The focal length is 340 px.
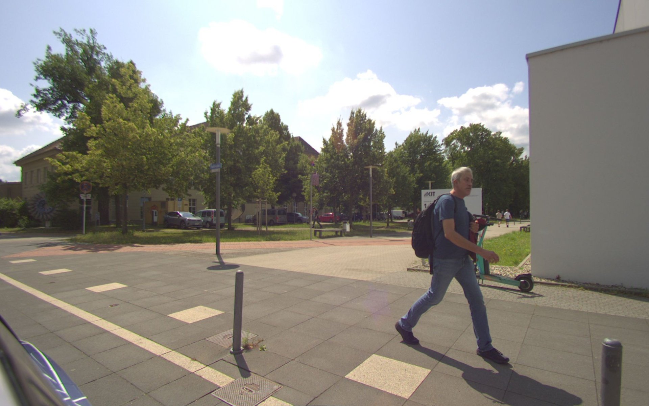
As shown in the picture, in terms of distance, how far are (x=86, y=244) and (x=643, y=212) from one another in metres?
17.6

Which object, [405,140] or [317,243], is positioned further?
[405,140]

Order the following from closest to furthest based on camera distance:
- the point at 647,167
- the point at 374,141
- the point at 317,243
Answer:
the point at 647,167 < the point at 317,243 < the point at 374,141

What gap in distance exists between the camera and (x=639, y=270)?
577 centimetres

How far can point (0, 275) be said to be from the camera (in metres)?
7.73

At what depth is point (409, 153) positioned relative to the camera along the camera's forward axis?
3665 cm

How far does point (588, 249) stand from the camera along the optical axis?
6172mm

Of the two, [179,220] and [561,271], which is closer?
[561,271]

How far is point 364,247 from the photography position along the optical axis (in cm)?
1317

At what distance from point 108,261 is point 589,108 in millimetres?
11847

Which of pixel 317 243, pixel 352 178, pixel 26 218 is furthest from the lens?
pixel 26 218

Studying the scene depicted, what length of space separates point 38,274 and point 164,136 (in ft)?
41.4

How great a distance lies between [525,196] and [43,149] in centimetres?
8650

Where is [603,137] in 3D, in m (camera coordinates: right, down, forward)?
(5.12, -1.13, 6.08)

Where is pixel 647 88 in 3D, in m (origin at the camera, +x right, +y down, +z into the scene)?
(5.62, -1.88, 5.77)

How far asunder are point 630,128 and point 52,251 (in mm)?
16402

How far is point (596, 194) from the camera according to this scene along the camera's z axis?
613cm

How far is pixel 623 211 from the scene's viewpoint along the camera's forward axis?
19.4ft

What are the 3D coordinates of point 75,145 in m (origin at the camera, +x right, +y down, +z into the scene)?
(-19.64, -4.39, 27.19)

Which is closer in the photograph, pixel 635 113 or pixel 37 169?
pixel 635 113

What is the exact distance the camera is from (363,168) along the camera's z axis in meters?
23.6

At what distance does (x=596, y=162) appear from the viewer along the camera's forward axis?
20.1ft

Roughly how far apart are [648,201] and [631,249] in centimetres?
83
